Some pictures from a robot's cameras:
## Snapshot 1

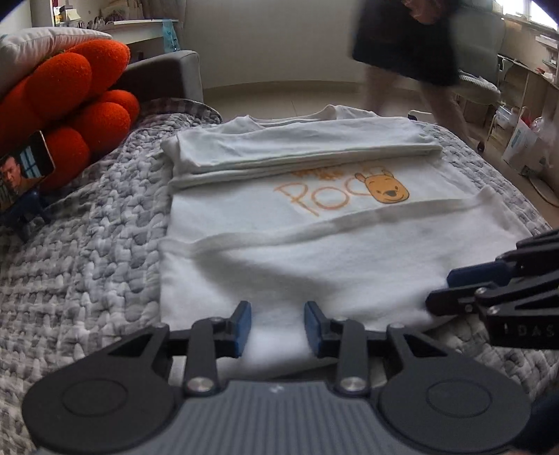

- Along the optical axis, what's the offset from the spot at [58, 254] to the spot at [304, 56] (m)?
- 1.361 meters
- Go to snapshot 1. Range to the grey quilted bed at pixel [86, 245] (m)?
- 0.219 meters
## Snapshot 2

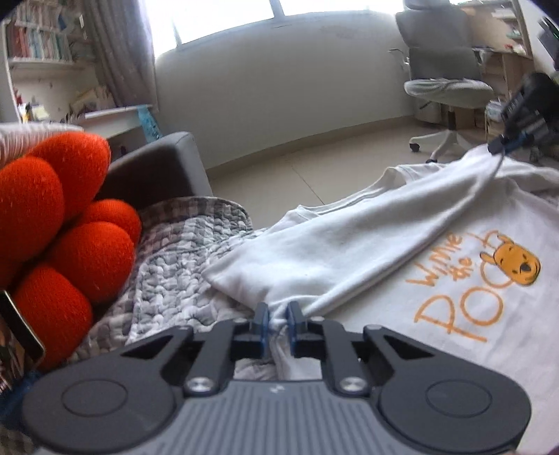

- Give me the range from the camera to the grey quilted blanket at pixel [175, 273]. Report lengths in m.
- 0.295 meters
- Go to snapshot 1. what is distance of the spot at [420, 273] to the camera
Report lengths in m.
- 0.181 meters
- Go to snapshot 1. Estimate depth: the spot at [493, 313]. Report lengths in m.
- 0.091 meters
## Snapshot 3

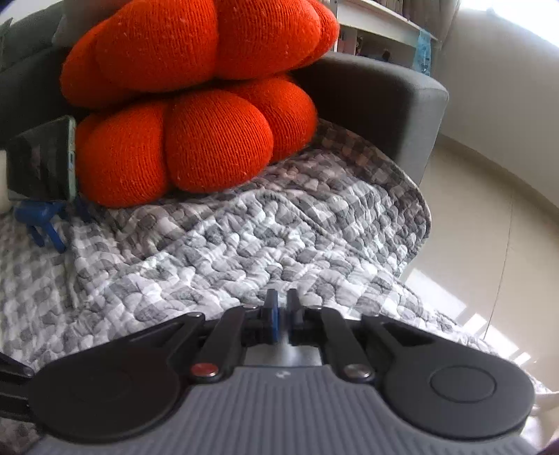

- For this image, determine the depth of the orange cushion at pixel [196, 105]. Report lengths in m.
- 0.224 meters
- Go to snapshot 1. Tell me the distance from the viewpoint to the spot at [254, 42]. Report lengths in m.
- 1.483 meters
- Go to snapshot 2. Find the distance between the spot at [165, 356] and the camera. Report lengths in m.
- 0.071 meters
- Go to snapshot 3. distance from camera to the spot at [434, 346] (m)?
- 0.059 meters
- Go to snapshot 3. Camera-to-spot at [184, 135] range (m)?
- 0.211 meters
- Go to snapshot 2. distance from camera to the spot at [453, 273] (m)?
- 0.166 meters
